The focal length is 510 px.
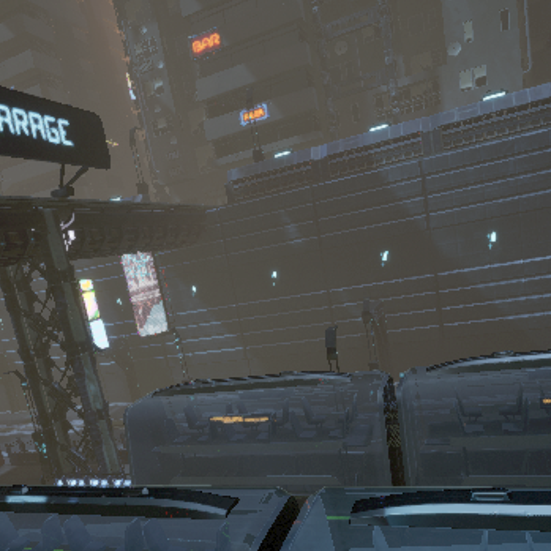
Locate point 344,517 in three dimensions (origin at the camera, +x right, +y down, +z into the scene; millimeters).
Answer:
(1839, 6391, 12550)

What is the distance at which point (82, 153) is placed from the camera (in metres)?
18.8

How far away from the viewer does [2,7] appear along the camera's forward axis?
165ft

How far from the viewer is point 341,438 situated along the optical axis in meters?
12.9

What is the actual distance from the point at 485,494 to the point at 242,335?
26814mm

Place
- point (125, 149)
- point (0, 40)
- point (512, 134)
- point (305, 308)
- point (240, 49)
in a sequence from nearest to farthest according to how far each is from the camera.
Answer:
point (512, 134) → point (305, 308) → point (240, 49) → point (0, 40) → point (125, 149)

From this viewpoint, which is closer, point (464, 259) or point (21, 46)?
point (464, 259)

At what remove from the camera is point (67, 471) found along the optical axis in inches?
932

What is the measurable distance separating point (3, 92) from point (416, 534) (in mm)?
17200

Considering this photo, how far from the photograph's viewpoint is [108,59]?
60643mm

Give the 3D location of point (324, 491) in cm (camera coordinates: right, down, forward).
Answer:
(140, 619, 1366)

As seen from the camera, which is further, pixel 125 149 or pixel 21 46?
pixel 125 149

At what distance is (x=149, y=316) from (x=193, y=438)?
66.1 feet

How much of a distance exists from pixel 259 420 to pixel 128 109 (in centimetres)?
5793

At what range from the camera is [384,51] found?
38.2 metres

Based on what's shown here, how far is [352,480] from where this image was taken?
14229 mm

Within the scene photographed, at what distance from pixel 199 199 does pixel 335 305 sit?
20802mm

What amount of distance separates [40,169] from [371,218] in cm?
3604

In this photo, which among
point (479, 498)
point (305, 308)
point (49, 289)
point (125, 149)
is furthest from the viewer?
point (125, 149)

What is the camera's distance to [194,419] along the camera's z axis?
16182 millimetres

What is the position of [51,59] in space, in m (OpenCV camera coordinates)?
(-21.62, -20.21, 51.65)

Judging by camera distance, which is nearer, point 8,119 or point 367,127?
point 8,119

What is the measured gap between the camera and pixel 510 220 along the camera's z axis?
88.5 feet
